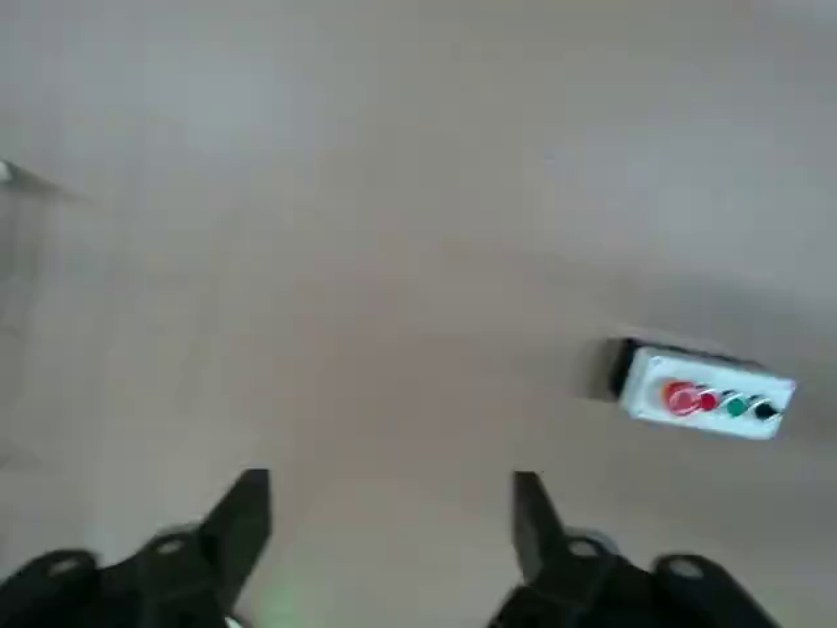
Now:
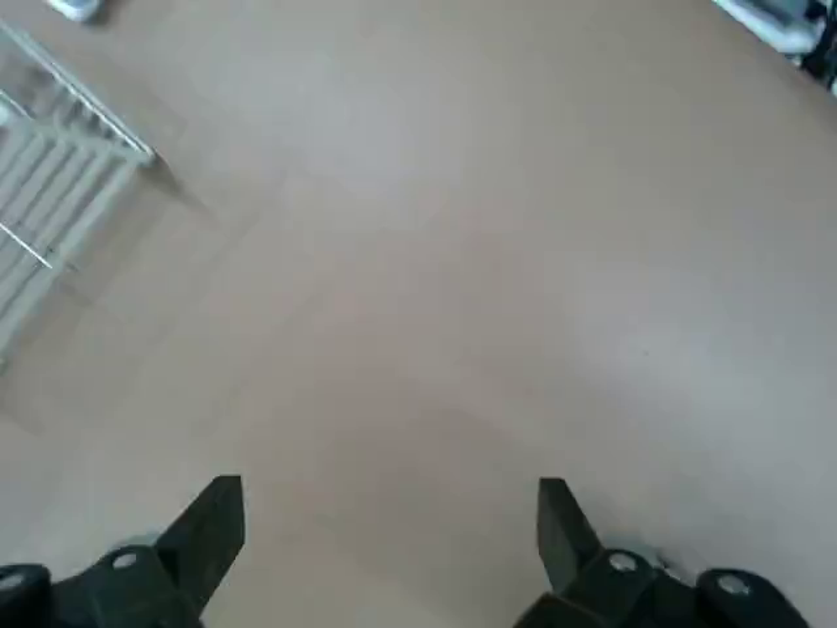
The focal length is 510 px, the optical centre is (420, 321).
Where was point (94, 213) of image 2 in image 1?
out of view
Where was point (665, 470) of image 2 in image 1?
[599, 262]
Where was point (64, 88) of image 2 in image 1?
out of view
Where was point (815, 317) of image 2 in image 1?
[686, 58]
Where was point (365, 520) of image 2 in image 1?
[347, 415]
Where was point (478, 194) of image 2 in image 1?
[318, 61]
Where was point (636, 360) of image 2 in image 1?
[533, 167]
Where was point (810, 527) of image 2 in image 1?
[747, 264]
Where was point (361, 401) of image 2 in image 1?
[296, 307]
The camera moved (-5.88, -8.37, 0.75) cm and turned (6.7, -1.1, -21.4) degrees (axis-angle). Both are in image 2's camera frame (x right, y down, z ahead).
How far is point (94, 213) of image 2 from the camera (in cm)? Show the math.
Match in image 1: out of view, so can't triangulate
Depth by eye ≈ 53.0 cm
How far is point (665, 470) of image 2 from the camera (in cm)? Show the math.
Match in image 1: (599, 262)
Lens distortion: small
With the camera's turn undone = (599, 262) rotated by (-6.7, 1.1, 21.4) degrees = (608, 392)
Disparity in y = 392 - 470 = -78 px
Pixels from centre = 392 - 321 = 71 px
Depth = (focal length × move down - pixels from centre × move ahead) / disparity = (510 × (-8.37) - 71 × 0.75) / (-78) = (-4268.7 - 53.25) / (-78) = -4321.95 / (-78) = 55.4 cm
